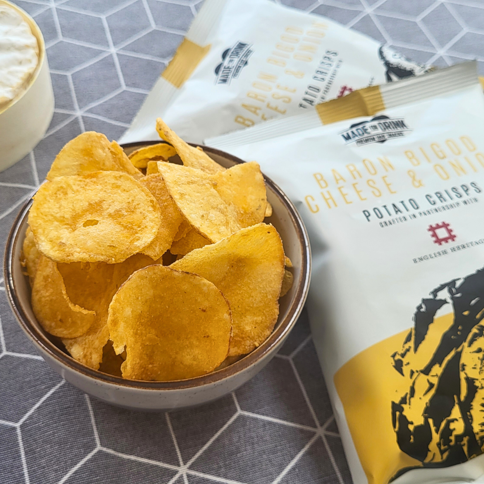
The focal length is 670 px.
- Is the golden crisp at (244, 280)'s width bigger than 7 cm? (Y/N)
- N.
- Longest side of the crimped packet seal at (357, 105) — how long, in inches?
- Approx. 6 in.
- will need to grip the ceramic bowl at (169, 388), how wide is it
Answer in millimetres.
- Approx. 107 mm.
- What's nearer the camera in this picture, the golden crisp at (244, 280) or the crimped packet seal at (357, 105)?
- The golden crisp.
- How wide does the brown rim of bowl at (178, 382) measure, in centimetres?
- Approx. 11 cm.
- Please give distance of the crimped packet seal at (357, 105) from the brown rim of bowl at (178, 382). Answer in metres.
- Approx. 0.19 m.
